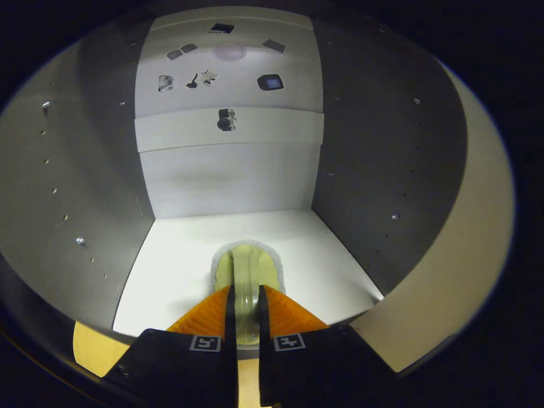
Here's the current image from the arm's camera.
| the white cabinet floor at column 175, row 255 observed depth | 24.2 cm |
| the small dark fitting at column 226, row 119 distance from viewpoint | 27.2 cm |
| how much farther the back panel at column 229, row 178 is than the spot at pixel column 375, row 194 | 11.0 cm |
| camera depth of the spot at pixel column 373, row 238 | 22.4 cm |
| the spot at pixel column 127, row 290 distance to camera | 16.4 cm |
| the spot at pixel column 235, row 158–the white cabinet floor at column 175, row 255 distance | 20.9 cm |
| the back panel at column 229, row 178 to the spot at pixel column 375, row 194 dist | 24.2 cm |
| distance camera to the spot at pixel column 235, row 158 | 31.0 cm |
